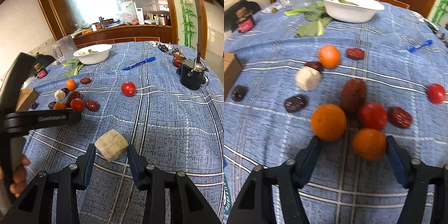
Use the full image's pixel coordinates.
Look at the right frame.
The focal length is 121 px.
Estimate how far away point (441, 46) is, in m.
0.243
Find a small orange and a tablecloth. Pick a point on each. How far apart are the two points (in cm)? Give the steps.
Small orange: pixel (369, 143), depth ≈ 10.0 cm
Tablecloth: pixel (421, 148), depth ≈ 12.7 cm
Difference across the image ≈ 7.4 cm
Depth difference = 12.7 - 10.0 = 2.7 cm
Distance = sqrt(difference across the image^2 + depth difference^2) = sqrt(7.4^2 + 2.7^2) = 7.9 cm
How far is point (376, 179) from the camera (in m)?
0.110
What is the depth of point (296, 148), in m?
0.115
